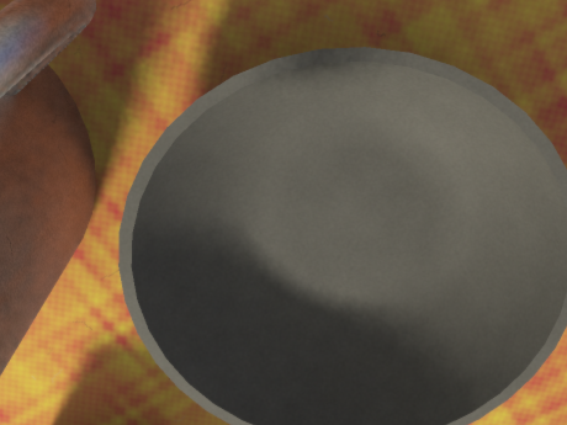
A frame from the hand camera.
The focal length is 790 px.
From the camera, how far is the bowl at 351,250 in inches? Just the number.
8.4
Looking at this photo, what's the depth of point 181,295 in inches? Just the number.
8.1
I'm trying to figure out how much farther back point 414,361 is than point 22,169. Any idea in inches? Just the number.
1.9
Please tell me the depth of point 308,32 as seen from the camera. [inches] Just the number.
7.5
